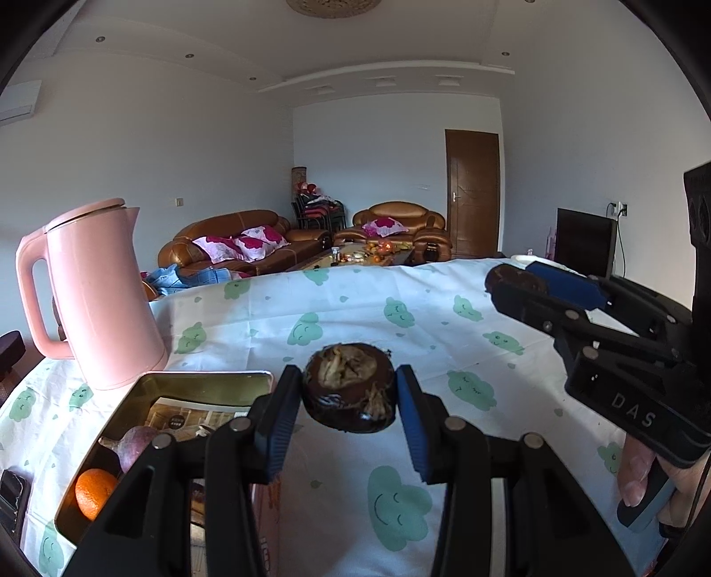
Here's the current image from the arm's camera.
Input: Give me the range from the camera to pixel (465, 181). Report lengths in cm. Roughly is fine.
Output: 370
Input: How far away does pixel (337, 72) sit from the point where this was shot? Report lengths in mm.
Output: 2738
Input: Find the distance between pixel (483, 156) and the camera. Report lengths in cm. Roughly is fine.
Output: 346
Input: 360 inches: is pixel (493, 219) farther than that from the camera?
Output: nope
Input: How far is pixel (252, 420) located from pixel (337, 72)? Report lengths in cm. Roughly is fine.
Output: 418
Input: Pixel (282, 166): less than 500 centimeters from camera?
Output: yep
